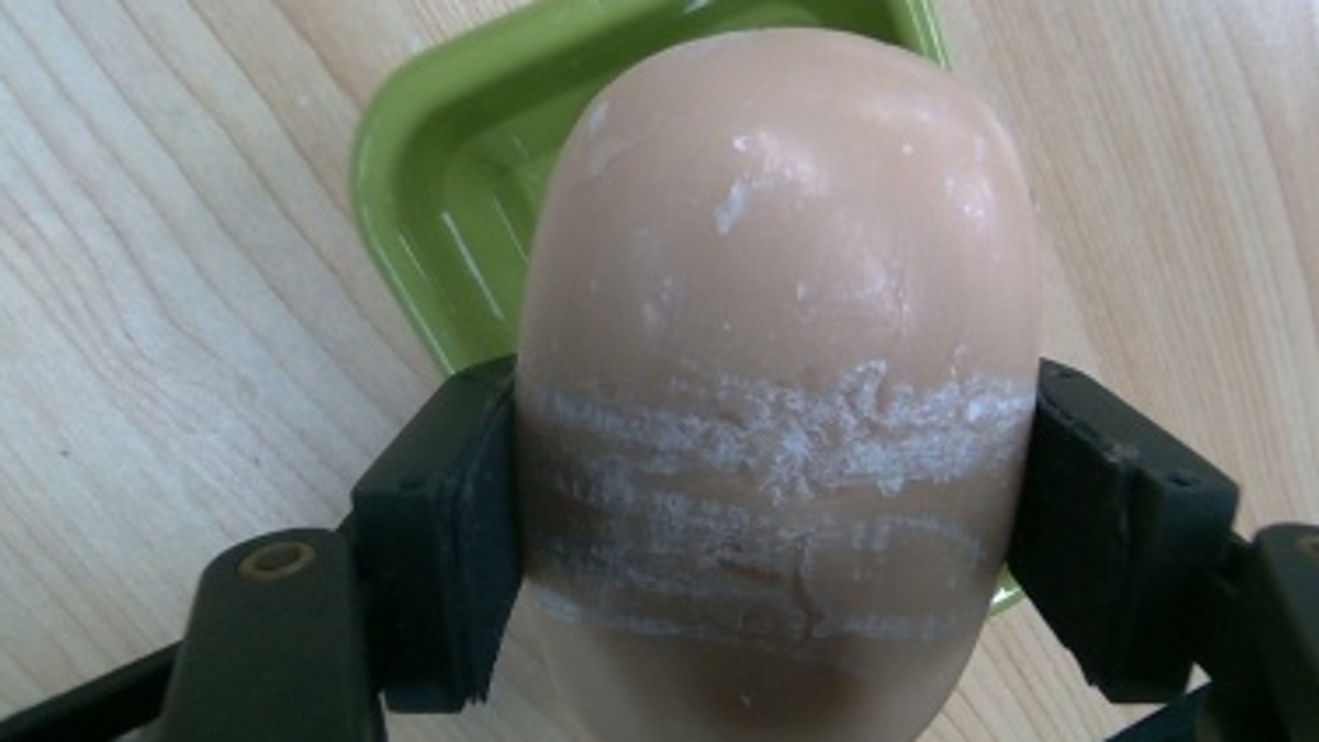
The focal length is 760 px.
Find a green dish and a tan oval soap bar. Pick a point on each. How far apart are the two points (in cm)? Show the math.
Green dish: at (474, 113), depth ≈ 11.6 cm
Tan oval soap bar: at (774, 372), depth ≈ 6.9 cm
Difference across the image ≈ 5.8 cm
Depth difference = 11.6 - 6.9 = 4.7 cm
Distance = √(difference across the image² + depth difference²) = √(5.8² + 4.7²) = 7.5 cm
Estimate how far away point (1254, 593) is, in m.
0.065
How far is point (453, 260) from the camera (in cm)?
13.0
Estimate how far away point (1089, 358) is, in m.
0.175
